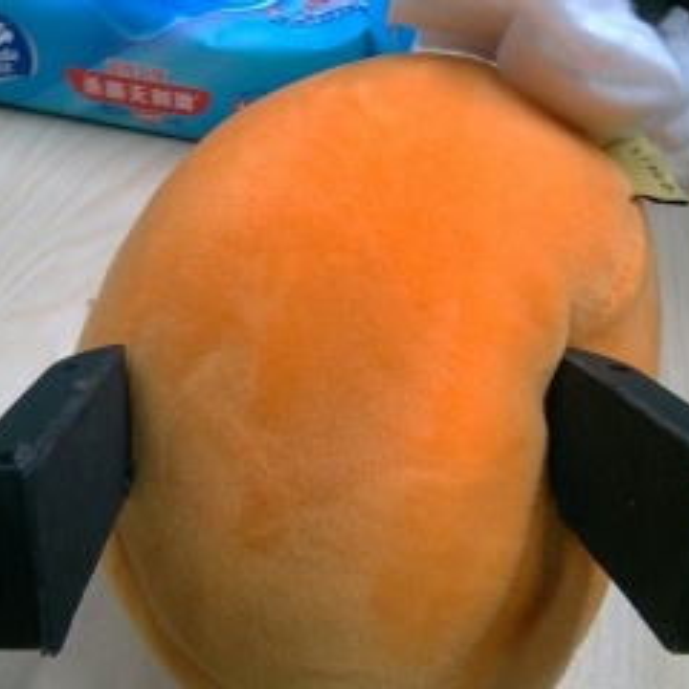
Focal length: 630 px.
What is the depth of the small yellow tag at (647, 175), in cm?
9.2
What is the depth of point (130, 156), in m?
0.271
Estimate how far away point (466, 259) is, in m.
0.079
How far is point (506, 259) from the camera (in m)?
0.080
